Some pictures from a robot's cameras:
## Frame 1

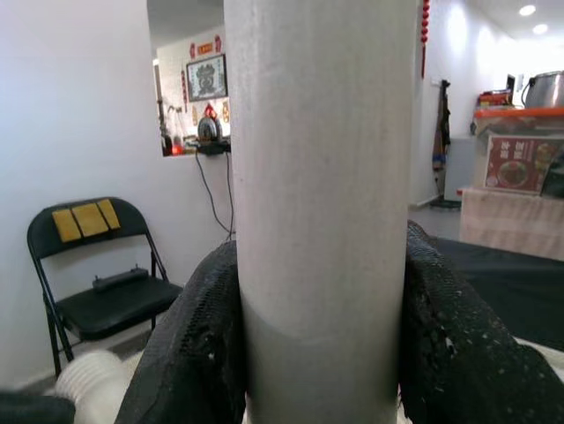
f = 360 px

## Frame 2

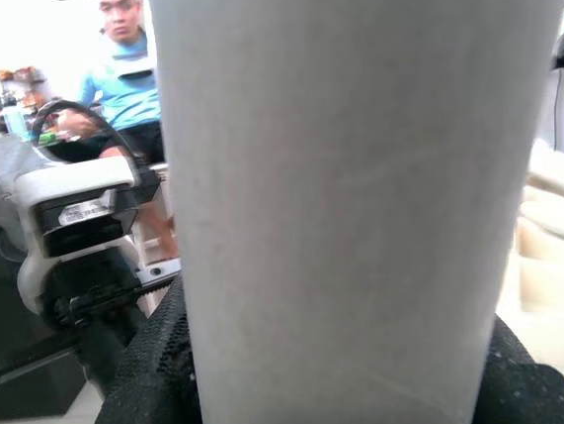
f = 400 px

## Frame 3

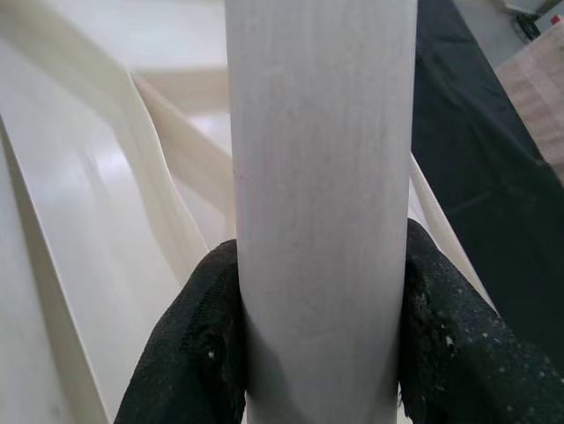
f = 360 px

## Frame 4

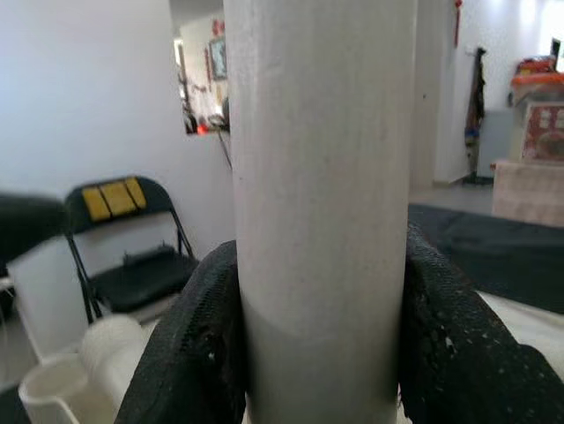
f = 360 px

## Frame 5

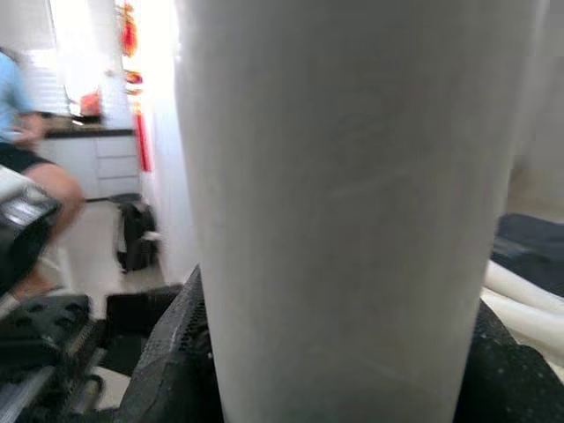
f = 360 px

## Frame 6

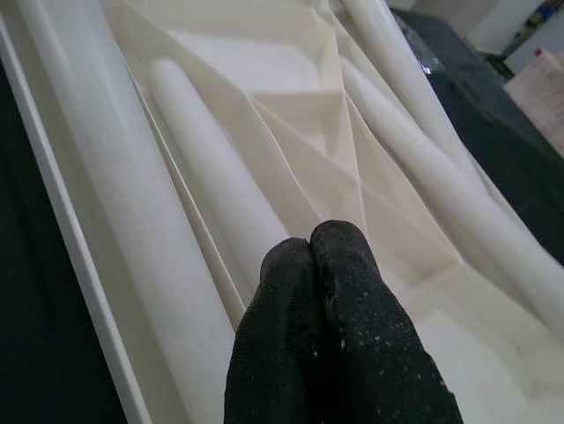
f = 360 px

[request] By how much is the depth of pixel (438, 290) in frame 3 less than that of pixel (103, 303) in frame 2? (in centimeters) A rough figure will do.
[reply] 15
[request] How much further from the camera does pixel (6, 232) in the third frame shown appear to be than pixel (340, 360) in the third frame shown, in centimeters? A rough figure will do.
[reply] 8
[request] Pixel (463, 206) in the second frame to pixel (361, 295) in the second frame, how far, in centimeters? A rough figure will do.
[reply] 2
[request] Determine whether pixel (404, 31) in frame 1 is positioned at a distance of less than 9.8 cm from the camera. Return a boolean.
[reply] True
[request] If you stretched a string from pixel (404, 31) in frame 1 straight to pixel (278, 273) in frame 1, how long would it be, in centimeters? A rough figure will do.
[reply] 5
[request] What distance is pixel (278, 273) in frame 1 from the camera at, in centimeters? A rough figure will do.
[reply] 6
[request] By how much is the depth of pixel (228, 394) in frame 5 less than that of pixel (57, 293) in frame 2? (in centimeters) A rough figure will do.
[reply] 16
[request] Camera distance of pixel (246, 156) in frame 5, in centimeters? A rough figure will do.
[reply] 5
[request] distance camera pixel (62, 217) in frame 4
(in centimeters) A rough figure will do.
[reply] 14
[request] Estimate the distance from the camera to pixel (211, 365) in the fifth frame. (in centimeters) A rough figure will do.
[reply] 6
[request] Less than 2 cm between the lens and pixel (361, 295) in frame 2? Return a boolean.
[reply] False
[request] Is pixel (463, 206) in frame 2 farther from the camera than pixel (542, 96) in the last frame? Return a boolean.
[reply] False
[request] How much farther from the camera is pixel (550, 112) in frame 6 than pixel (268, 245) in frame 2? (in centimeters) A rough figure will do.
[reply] 94
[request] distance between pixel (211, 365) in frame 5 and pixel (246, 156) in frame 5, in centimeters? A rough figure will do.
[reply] 4
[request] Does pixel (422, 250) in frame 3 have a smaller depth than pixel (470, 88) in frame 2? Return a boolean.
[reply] False
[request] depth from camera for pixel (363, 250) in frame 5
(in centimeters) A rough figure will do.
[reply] 5
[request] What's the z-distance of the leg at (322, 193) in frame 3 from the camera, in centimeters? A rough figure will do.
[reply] 6
